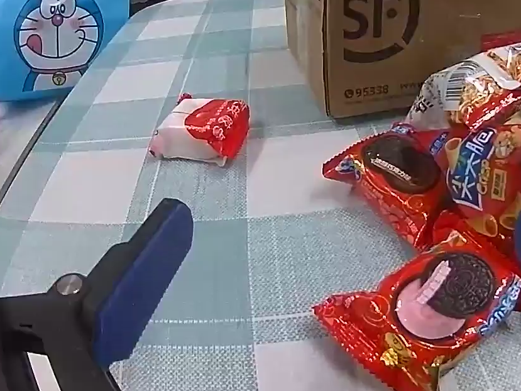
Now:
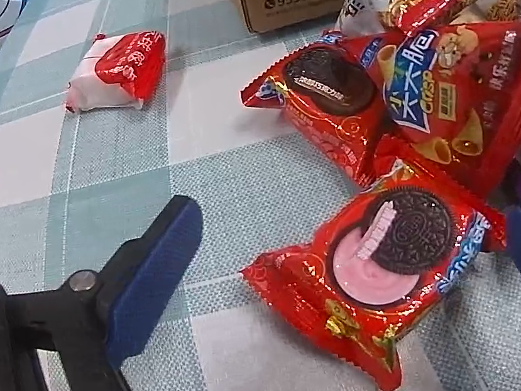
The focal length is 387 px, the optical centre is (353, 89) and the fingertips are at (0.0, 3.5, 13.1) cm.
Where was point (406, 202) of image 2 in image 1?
[459, 262]
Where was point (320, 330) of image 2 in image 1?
[375, 361]
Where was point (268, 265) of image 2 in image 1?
[337, 305]
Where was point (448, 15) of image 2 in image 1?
[503, 117]
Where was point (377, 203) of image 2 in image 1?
[435, 262]
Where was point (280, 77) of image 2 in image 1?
[358, 156]
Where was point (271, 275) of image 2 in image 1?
[339, 313]
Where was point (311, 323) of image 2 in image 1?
[368, 354]
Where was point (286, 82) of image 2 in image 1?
[364, 161]
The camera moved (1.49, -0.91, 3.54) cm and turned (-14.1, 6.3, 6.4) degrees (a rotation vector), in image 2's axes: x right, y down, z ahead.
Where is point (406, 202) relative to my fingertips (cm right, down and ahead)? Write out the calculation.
In image 1: (459, 262)
Lens distortion: too large to triangulate
Depth by eye: about 13.0 cm
Right of the camera = (x - centre x) * depth / focal length = (406 - 353) * 13.0 / 387 = 1.8 cm
Down from the camera = (y - centre y) * depth / focal length = (202 - 89) * 13.0 / 387 = 3.8 cm
Offset = (right, down, depth) - fingertips = (1.8, 3.8, 13.0) - (0.0, 3.5, 13.1) = (1.8, 0.3, -0.1) cm
Would closing now pinch that exact spot? yes
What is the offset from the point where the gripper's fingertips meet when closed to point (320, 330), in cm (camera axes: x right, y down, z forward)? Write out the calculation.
In image 1: (375, 361)
Lens distortion: too large to triangulate
Depth by eye: about 11.3 cm
Right of the camera: about -1.1 cm
Down from the camera: about 8.2 cm
Offset = (right, down, depth) - fingertips = (-1.1, 8.2, 11.3) - (0.0, 3.5, 13.1) = (-1.1, 4.7, -1.8) cm
Would closing now pinch that exact spot? no
